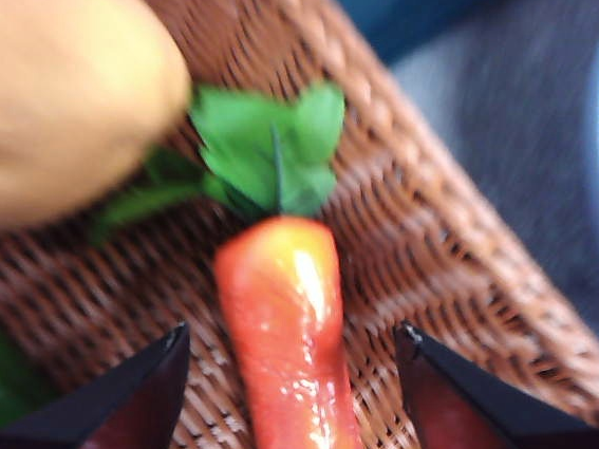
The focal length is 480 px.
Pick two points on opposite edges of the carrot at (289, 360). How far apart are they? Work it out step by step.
Real span ≈ 3.1 cm
Edges: (239, 367), (344, 353)
Span in pixels = √((344 - 239)² + (367 - 353)²) = 106 px
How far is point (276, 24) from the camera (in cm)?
14.6
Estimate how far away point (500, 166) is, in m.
0.21
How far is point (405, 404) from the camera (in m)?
0.11
